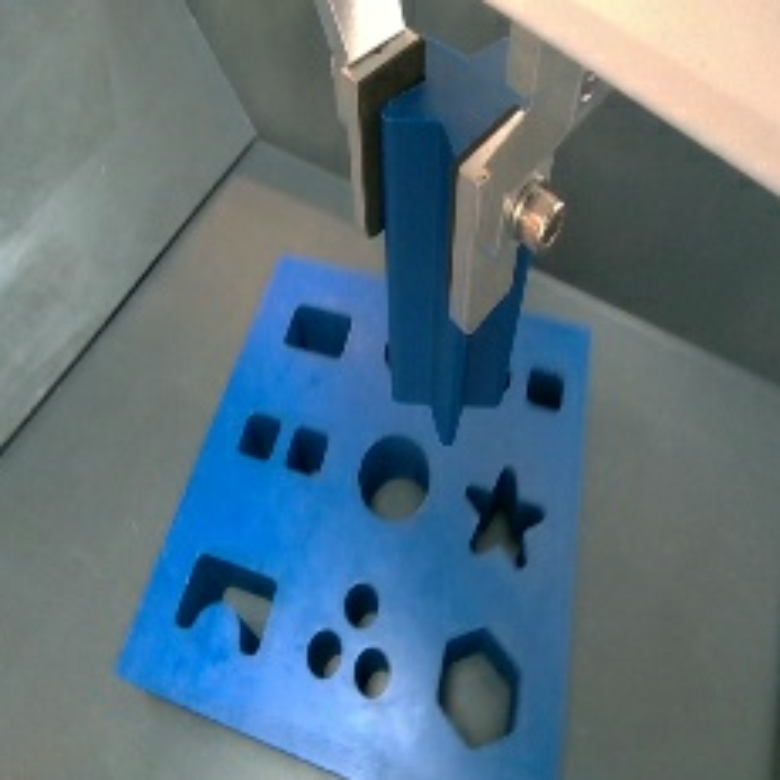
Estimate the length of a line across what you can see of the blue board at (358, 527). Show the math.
Actual size ≈ 22.5 cm
Endpoints: (191, 486), (571, 579)
Apparent size = √((571 - 191)² + (579 - 486)²) = 391 px
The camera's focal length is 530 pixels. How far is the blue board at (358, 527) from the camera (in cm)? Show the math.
Depth = focal length · actual size / apparent size = 530 · 22.5 / 391 = 30.5 cm
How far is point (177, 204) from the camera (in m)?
0.478
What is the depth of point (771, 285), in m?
0.348
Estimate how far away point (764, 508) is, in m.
0.345
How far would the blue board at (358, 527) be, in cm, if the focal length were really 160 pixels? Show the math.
Depth = focal length · actual size / apparent size = 160 · 22.5 / 391 = 9.2 cm
